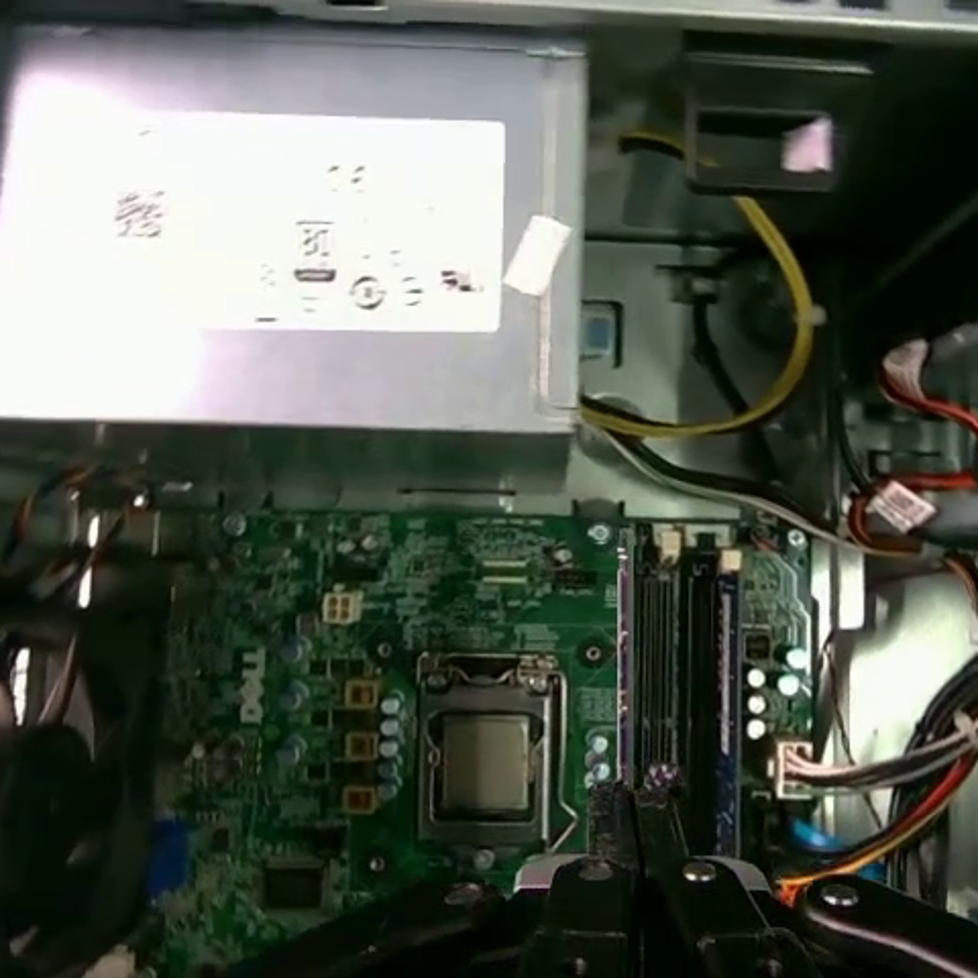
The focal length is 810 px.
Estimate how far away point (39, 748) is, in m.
0.186
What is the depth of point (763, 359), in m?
0.314
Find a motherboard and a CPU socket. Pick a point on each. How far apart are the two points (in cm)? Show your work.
Motherboard: at (406, 691), depth ≈ 28.9 cm
CPU socket: at (487, 708), depth ≈ 28.4 cm
Difference across the image ≈ 3.0 cm
Depth difference = 28.9 − 28.4 = 0.5 cm
Straight-line distance = √(difference across the image² + depth difference²) = √(3.0² + 0.5²) = 3.0 cm
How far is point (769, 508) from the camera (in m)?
0.293
